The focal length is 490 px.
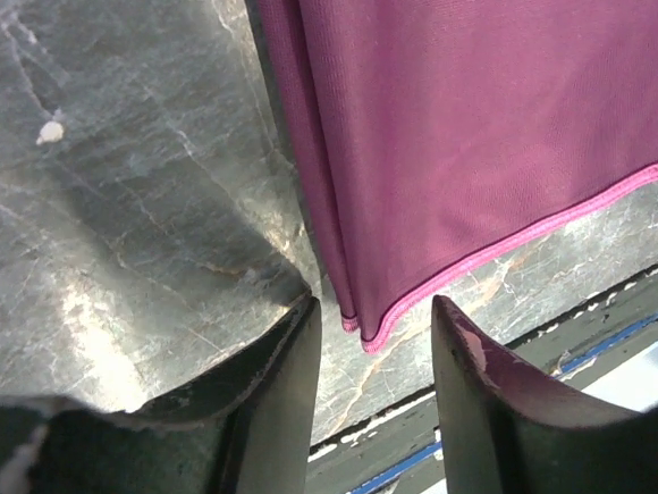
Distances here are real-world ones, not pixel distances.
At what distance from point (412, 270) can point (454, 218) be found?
0.02 meters

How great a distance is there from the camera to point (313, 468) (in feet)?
0.73

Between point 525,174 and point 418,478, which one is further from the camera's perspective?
point 418,478

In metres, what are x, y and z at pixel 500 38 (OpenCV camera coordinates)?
(0.044, -0.054, 0.121)

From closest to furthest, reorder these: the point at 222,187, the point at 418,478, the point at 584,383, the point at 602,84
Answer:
the point at 222,187
the point at 602,84
the point at 418,478
the point at 584,383

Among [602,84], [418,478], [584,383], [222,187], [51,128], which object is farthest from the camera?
[584,383]

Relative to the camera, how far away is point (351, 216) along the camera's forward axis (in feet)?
0.41

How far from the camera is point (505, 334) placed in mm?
238

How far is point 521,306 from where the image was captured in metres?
0.23

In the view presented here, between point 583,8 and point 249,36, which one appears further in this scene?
point 583,8

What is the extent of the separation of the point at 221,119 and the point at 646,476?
95 millimetres

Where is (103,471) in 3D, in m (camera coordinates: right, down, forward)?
(-0.017, 0.017, 0.040)

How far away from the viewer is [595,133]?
16.3 cm

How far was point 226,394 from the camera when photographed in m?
0.08

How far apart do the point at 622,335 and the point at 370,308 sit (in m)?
0.27

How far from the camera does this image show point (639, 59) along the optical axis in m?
0.15

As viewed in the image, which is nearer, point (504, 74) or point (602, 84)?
point (504, 74)

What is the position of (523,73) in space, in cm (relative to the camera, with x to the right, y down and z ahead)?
(5.5, -4.9, 13.2)

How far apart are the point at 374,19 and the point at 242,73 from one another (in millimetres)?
29

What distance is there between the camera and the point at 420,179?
13.6 cm

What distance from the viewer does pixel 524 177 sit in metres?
0.16

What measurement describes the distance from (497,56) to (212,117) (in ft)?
0.24

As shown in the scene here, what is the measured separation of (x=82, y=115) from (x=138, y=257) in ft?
0.12
